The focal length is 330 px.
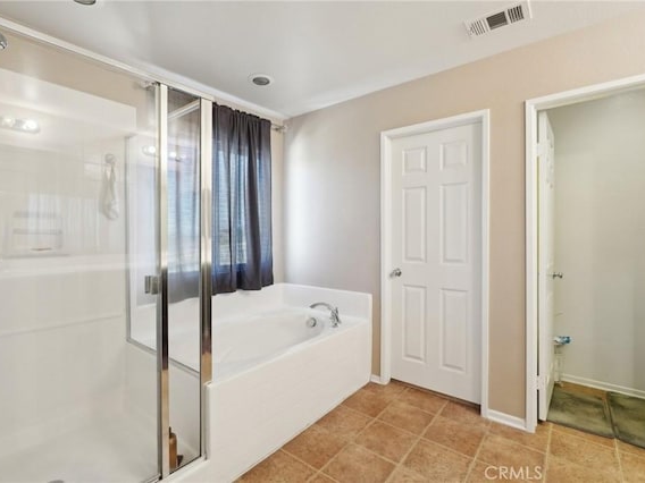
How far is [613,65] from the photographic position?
1872 millimetres

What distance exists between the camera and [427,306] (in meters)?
2.61

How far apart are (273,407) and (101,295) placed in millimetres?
1315

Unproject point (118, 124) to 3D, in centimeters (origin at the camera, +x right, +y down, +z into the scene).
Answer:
(-131, -75, 206)

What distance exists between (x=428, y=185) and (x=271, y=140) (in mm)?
1597

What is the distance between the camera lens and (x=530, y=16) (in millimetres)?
1832

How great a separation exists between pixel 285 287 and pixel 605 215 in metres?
2.75

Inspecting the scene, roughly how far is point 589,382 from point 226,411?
2.85 metres

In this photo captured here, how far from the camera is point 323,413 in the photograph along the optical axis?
2252 millimetres

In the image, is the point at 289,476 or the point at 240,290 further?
the point at 240,290

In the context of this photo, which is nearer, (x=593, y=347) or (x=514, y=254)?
(x=514, y=254)

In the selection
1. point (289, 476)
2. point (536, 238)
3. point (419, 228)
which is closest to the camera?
point (289, 476)

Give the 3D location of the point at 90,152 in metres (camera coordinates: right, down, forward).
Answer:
(-1.46, -0.56, 2.02)

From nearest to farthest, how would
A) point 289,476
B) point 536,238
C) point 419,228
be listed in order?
point 289,476, point 536,238, point 419,228

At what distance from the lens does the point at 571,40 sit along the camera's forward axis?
1.97 meters

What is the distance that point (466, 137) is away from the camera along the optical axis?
2.40 m

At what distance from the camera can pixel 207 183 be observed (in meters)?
1.71

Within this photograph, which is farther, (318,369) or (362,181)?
(362,181)

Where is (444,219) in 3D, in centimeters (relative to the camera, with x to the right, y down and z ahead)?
(91, -17, 251)

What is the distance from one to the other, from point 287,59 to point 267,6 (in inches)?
21.0

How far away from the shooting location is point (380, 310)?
9.01 ft

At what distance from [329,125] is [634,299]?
2770 mm

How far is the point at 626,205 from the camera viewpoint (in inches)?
101
